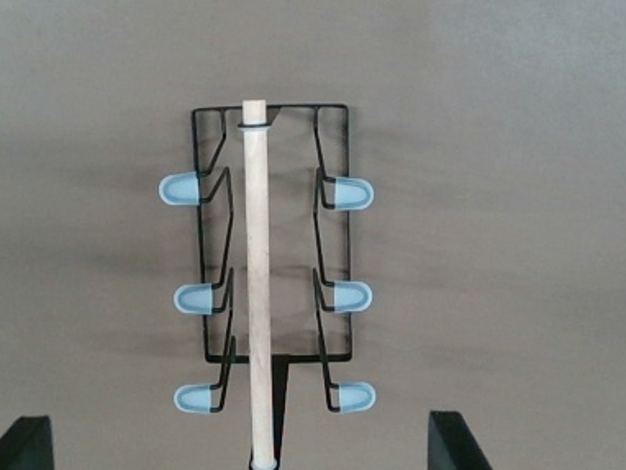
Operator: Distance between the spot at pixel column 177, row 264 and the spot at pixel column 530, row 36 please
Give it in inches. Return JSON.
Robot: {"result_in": 14.0}
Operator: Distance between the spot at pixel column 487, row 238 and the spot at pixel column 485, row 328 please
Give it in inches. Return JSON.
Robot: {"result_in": 3.3}
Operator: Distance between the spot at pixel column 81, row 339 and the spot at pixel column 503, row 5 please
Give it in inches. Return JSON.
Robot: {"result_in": 18.5}
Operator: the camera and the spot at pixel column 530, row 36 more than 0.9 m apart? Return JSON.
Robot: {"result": false}
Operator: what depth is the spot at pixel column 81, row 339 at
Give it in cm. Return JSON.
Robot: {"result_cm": 58.2}
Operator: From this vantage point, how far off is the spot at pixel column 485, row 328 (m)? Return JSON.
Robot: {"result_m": 0.581}
